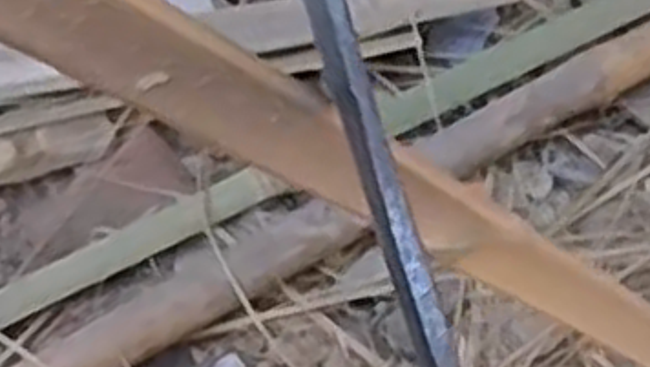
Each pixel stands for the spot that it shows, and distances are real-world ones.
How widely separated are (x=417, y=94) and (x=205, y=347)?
21.0 cm

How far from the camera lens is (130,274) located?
76.2cm

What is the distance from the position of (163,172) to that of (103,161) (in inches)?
1.70

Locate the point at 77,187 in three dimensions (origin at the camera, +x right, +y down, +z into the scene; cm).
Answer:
(-15.5, 0.3, 77.6)

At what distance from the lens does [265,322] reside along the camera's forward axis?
745mm

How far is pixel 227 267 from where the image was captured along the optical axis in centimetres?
72.7

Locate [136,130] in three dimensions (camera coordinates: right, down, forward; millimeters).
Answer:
(-117, -33, 764)

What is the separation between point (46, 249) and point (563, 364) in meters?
0.330

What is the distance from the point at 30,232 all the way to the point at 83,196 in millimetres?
43

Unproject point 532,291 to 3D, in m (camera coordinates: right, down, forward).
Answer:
(0.083, 0.043, 0.472)

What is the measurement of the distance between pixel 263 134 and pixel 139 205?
460 mm

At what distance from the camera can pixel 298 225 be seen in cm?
72.8

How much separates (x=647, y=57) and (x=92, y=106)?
1.161ft

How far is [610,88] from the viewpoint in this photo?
764 millimetres

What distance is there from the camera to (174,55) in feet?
0.936

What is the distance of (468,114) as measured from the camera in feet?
2.508

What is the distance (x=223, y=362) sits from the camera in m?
0.743

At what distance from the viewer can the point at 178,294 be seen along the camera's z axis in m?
0.724
